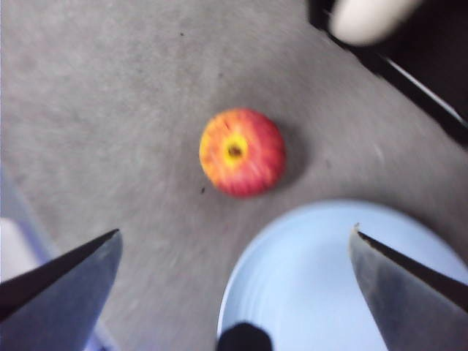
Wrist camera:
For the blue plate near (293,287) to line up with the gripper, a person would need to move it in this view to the left.
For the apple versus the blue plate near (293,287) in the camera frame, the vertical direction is up.
